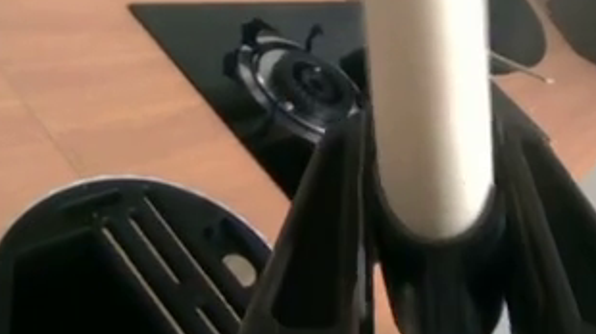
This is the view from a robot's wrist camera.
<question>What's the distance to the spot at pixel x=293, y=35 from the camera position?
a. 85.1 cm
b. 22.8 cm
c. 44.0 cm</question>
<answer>a. 85.1 cm</answer>
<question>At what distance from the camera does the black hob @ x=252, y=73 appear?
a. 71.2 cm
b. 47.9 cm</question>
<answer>a. 71.2 cm</answer>
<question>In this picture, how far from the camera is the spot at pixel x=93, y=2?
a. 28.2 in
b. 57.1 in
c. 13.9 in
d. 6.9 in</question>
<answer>a. 28.2 in</answer>
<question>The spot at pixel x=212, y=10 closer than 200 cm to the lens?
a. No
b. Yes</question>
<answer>b. Yes</answer>
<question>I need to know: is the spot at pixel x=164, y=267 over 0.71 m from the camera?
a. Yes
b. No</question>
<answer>b. No</answer>
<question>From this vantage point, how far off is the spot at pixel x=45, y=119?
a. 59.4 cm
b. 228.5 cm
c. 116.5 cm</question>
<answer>a. 59.4 cm</answer>
